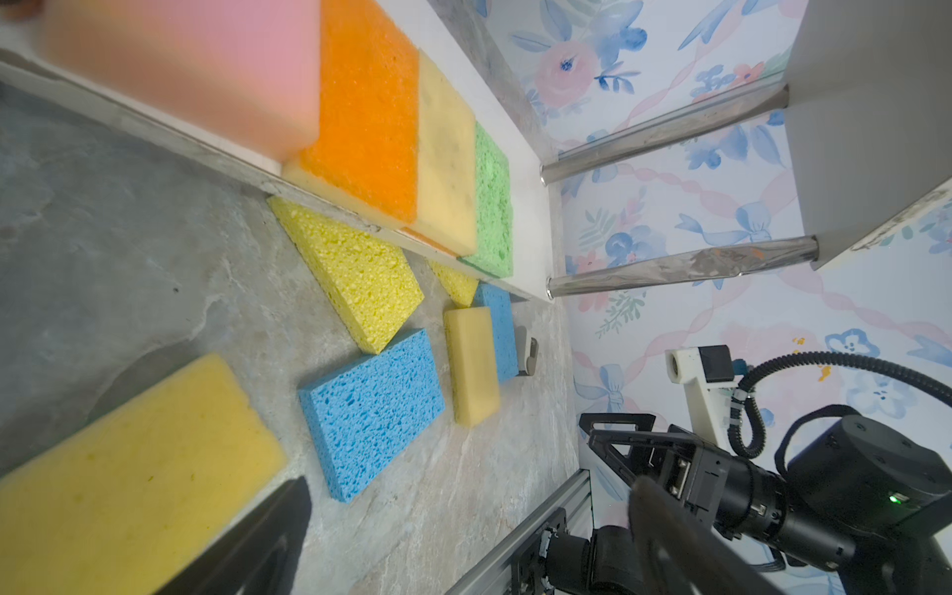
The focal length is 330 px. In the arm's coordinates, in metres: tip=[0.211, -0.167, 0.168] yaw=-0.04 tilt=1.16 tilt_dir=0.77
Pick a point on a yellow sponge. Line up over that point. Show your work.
Yellow sponge: at (114, 509)
Spot straight below the gripper: (240, 453)
Gap right in the picture ≈ -0.042 m
Gap up in the picture ≈ -0.014 m
Picture right, in the arm's axes = (cos(yaw), sin(yaw)) = (cos(-0.04), sin(-0.04)) = (0.999, -0.040)
Picture up, in the arm's axes = (-sin(yaw), cos(yaw)) = (0.040, 0.999)
Move = gap right × picture right + gap up × picture up = -0.042 × (0.999, -0.040) + (-0.014) × (0.040, 0.999) = (-0.043, -0.012) m
Target = tip + move = (0.211, -0.167) + (-0.043, -0.012) = (0.168, -0.179) m
Distance to move = √((-0.043)² + (-0.012)²) = 0.045 m
Lined up to begin with (within 0.02 m)? 0.045 ≥ 0.02, so no
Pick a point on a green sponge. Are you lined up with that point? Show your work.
Green sponge: at (491, 259)
Spot straight below the gripper: (240, 453)
Gap right in the picture ≈ 0.141 m
Gap up in the picture ≈ 0.129 m
Picture right, in the arm's axes = (cos(yaw), sin(yaw)) = (cos(-0.04), sin(-0.04)) = (0.999, -0.040)
Picture up, in the arm's axes = (-sin(yaw), cos(yaw)) = (0.040, 0.999)
Move = gap right × picture right + gap up × picture up = 0.141 × (0.999, -0.040) + 0.129 × (0.040, 0.999) = (0.146, 0.123) m
Target = tip + move = (0.211, -0.167) + (0.146, 0.123) = (0.357, -0.044) m
Distance to move = √(0.146² + 0.123²) = 0.191 m
Lined up (within 0.02 m)? 0.191 ≥ 0.02, so no
